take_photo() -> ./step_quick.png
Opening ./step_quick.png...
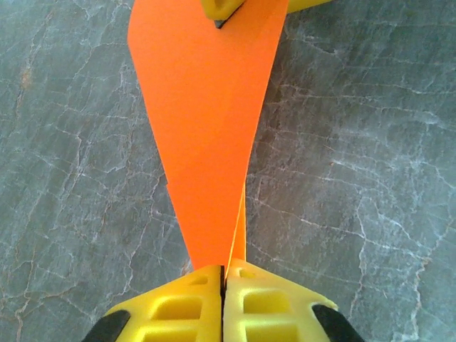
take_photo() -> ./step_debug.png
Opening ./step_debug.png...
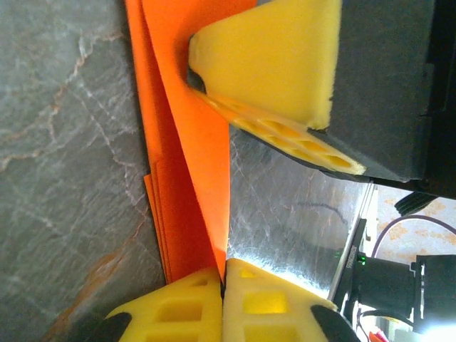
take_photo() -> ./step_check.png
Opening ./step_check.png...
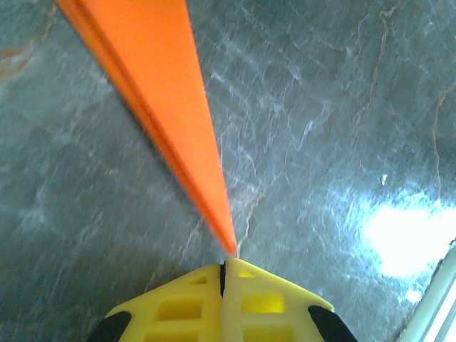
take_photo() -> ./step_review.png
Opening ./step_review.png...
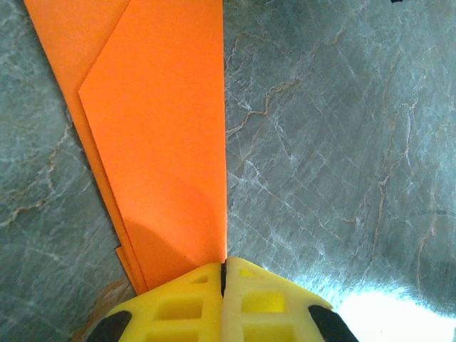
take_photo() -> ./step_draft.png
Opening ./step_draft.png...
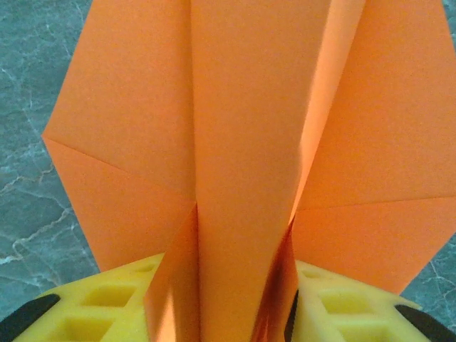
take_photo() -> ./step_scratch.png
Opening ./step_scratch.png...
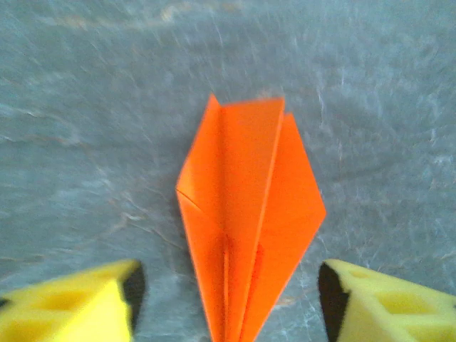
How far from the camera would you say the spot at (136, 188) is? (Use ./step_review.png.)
0.080 m
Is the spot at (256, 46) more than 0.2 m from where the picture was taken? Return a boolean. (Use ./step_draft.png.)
false
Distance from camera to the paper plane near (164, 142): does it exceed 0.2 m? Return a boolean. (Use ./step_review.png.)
false
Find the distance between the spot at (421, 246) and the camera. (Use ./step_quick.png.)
0.098 m
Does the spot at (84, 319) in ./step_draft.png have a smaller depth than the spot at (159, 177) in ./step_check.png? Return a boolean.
true
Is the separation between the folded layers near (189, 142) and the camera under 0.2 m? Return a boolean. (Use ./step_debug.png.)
true
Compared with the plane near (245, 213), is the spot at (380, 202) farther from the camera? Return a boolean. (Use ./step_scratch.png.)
true
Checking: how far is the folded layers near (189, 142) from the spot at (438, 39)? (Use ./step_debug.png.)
0.084 m
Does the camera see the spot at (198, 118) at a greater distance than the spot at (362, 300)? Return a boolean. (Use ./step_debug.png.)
false
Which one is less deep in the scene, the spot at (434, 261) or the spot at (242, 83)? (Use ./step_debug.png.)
the spot at (242, 83)
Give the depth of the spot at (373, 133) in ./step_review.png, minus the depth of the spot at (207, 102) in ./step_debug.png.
0.088 m
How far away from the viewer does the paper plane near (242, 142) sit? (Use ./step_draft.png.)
0.083 m
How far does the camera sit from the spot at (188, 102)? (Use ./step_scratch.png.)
0.230 m
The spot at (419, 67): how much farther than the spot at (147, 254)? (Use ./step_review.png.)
0.148 m
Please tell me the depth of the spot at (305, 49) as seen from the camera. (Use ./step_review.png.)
0.139 m
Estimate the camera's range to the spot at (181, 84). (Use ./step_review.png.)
0.088 m
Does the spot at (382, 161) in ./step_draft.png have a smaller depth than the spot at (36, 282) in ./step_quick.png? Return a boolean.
true
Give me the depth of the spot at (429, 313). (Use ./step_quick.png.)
0.094 m
